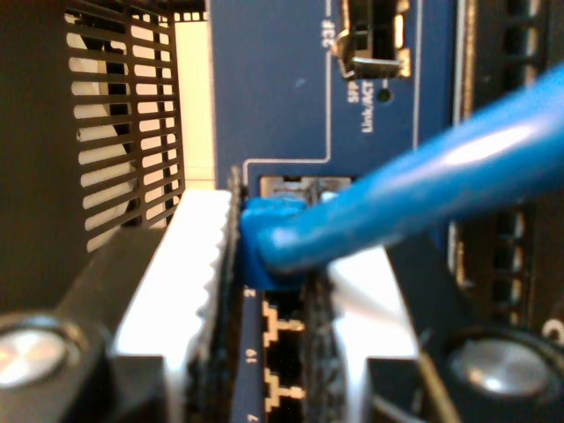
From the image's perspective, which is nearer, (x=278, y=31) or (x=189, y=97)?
(x=278, y=31)

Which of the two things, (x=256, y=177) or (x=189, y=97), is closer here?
(x=256, y=177)

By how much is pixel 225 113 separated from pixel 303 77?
0.055ft

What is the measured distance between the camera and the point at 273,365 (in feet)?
0.397

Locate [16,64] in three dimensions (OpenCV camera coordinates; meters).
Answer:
(-0.137, -0.073, 0.273)

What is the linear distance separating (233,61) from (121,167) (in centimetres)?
29.8

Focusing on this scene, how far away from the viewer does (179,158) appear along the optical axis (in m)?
0.494

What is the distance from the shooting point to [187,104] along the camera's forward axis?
1.655 feet

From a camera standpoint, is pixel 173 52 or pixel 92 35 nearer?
pixel 92 35

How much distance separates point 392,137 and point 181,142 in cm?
41.8

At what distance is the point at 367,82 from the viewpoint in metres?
0.101

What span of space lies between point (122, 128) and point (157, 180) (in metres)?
0.068

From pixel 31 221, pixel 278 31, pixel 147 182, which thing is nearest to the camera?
pixel 278 31

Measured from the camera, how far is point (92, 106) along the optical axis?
0.344 meters

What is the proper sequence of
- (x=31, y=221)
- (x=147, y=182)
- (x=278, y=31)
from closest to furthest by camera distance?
1. (x=278, y=31)
2. (x=31, y=221)
3. (x=147, y=182)

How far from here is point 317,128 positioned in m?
0.104

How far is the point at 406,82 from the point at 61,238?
0.261 metres

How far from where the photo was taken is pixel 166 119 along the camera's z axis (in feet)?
1.530

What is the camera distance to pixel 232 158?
10.7 centimetres

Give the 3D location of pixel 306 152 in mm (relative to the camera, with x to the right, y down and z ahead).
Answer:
(3, -11, 105)

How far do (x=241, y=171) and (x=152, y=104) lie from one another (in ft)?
1.160

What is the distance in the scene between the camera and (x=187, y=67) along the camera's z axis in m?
0.500

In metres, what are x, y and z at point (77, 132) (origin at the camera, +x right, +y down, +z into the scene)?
(-0.128, -0.047, 0.330)
